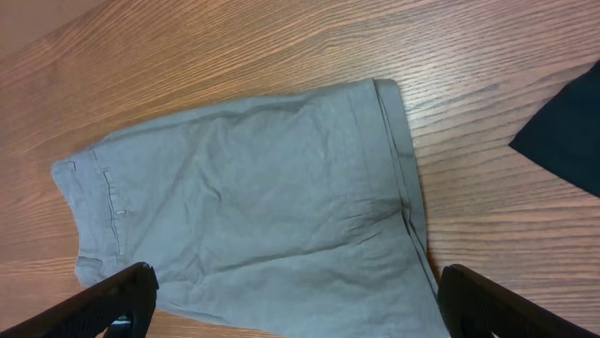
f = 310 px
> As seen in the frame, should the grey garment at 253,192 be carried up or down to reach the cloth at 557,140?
Up.
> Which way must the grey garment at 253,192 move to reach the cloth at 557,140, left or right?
Right.
